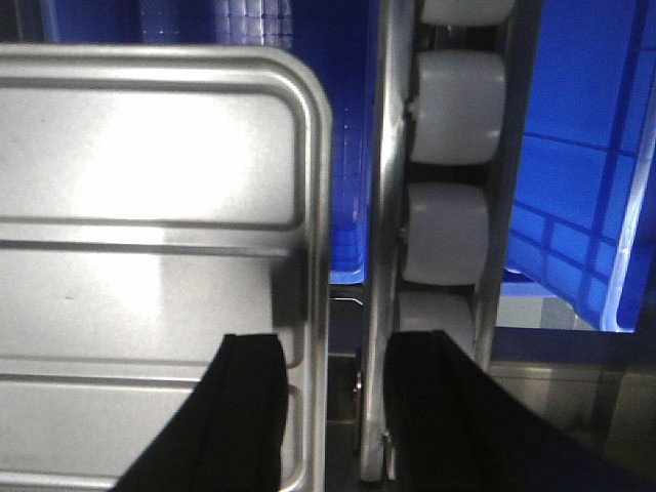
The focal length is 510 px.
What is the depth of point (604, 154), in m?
0.37
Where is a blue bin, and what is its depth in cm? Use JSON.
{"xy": [581, 169], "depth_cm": 39.4}
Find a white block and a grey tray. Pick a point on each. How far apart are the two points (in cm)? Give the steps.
White block: pixel (456, 108), depth ≈ 13.2 cm
Grey tray: pixel (165, 171), depth ≈ 13.4 cm
Difference across the image ≈ 7.7 cm
Depth difference = 13.4 − 13.2 = 0.2 cm
Distance = √(difference across the image² + depth difference²) = √(7.7² + 0.2²) = 7.7 cm
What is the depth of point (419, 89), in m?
0.13
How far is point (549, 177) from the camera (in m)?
0.43
